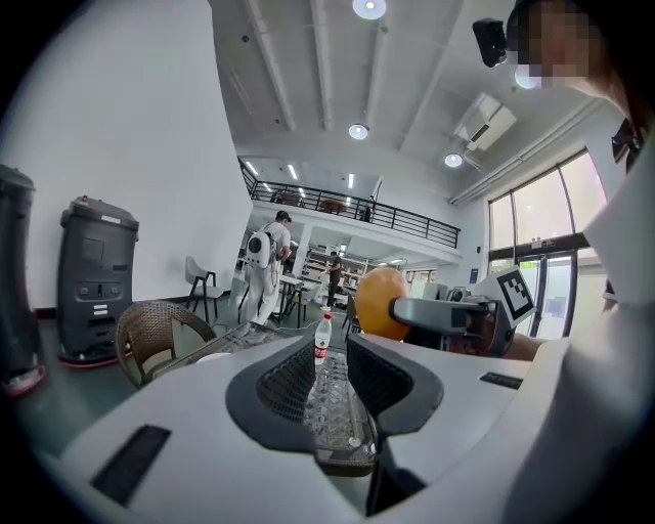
how far away is the orange food located at (377, 303) from the camera in this shot
Answer in m.
Answer:
0.16 metres
Camera distance of point (442, 159) (m)?
Answer:
4.16 metres
I want to know how far the orange food located at (377, 303) is from point (375, 132). Answer in m.
Answer:
6.36 metres
depth from camera for point (375, 132)
Answer in m.
Answer:
4.35 metres
